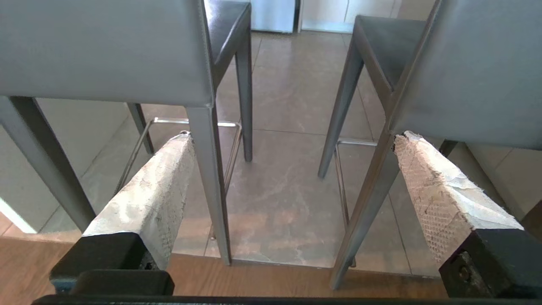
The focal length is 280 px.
[INFO] deeper object, the point at (383,248) vs the point at (507,112): The point at (383,248)
[INFO] deeper object, the point at (290,121) vs the point at (418,243): The point at (290,121)
[INFO] deeper object, the point at (236,150) vs the point at (183,230): The point at (236,150)
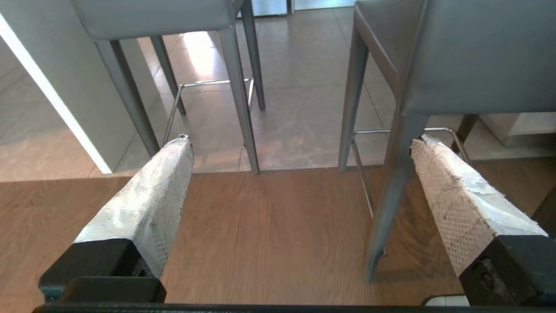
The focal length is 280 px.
[INFO] deeper object, the point at (19,214) vs the point at (193,50): The point at (193,50)
[INFO] deeper object, the point at (300,73) vs the point at (315,121): The point at (300,73)
[INFO] deeper object, the point at (120,168) vs the point at (250,246): The point at (120,168)
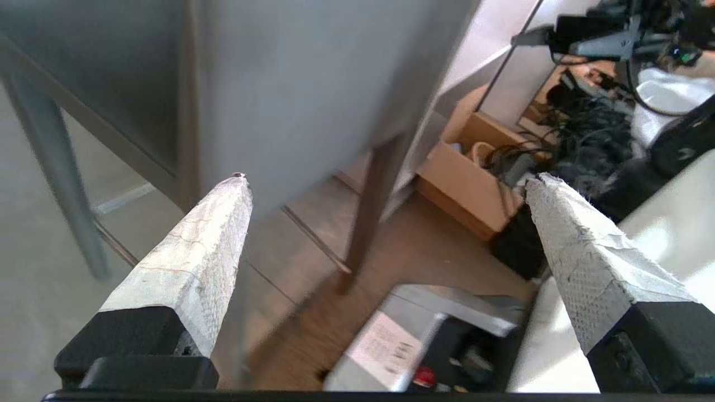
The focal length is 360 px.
[INFO] deeper object, the point at (374,117) vs the point at (14,226): The point at (14,226)
[INFO] deeper object, the point at (447,52) vs the point at (211,141): The point at (447,52)
[INFO] deeper object, the point at (451,245) vs the point at (33,305): The point at (451,245)
